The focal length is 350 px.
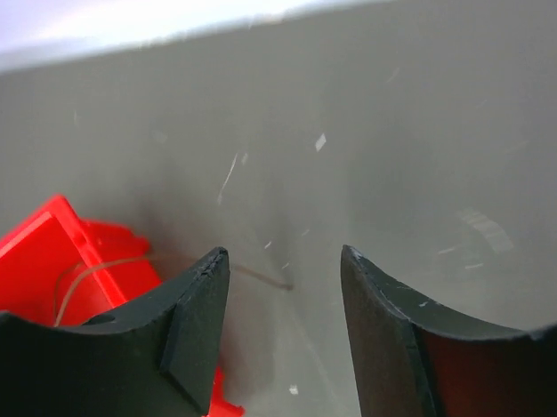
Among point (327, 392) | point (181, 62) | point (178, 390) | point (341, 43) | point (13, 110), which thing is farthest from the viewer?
point (13, 110)

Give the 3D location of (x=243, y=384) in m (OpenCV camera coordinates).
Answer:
(-0.026, 0.130, 0.255)

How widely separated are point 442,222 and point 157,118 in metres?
0.24

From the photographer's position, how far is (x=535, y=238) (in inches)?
9.32

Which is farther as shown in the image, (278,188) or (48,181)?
(48,181)

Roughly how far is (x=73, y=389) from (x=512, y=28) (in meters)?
0.34

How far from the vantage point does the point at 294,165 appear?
273 mm

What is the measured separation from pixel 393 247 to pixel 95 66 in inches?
12.08

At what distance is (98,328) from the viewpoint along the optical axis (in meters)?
0.06

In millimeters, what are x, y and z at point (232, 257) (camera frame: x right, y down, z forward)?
(-36, 38, 271)

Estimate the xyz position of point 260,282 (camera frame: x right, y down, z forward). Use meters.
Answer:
(-0.014, 0.056, 0.264)

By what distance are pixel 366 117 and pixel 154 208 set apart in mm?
186

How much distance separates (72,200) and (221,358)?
0.19m

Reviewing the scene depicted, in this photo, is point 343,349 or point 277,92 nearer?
point 343,349

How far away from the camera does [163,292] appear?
0.310 ft

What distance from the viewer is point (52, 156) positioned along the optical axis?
313 millimetres

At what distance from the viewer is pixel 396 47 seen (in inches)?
10.79

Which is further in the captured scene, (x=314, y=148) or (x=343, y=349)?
(x=314, y=148)

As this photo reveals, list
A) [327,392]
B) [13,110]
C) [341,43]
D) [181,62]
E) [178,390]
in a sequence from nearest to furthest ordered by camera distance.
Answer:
[178,390] < [327,392] < [341,43] < [181,62] < [13,110]

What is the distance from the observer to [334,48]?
28.3cm

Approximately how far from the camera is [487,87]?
0.26 m

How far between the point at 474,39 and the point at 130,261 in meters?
0.31

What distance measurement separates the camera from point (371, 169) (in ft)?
0.86
